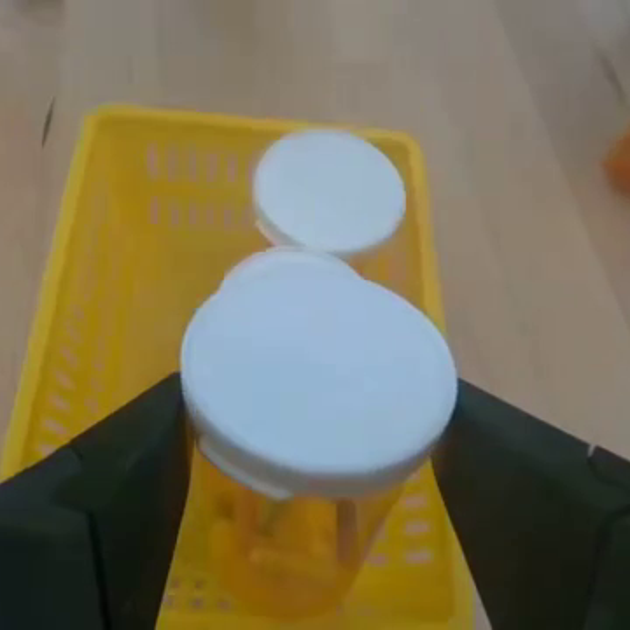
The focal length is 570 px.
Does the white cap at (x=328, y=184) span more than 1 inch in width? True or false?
True.

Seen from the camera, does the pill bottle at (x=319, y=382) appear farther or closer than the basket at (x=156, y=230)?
Closer.

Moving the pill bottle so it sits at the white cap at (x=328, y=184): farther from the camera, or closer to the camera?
Farther.

